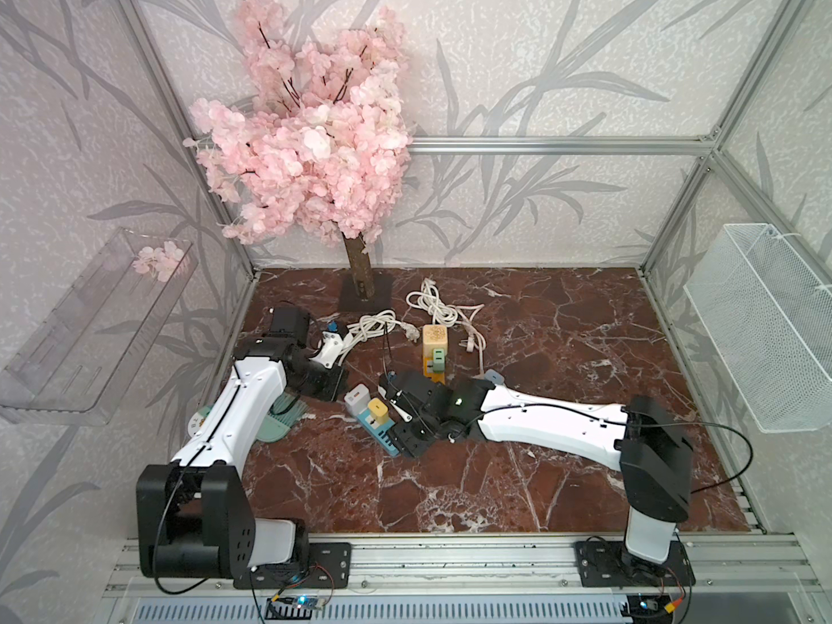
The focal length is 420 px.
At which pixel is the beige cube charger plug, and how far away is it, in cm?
(435, 335), 97.1 cm
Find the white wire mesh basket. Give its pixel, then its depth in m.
(803, 368), 0.617 m
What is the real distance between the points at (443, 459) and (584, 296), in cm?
60.2
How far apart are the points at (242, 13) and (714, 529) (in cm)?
129.0
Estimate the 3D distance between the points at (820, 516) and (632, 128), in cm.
83.1
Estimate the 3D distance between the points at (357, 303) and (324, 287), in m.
0.118
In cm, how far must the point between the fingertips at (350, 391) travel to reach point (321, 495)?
21.5
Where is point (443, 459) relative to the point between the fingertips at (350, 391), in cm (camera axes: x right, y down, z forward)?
18.9, 15.1, 3.6
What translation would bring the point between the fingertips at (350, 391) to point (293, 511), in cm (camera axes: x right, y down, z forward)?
-10.7, 22.9, -2.5
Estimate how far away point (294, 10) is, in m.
0.776
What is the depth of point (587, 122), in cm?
94.7
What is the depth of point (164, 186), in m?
0.891
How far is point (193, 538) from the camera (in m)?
0.427
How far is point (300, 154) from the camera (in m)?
0.629
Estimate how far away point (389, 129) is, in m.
0.659
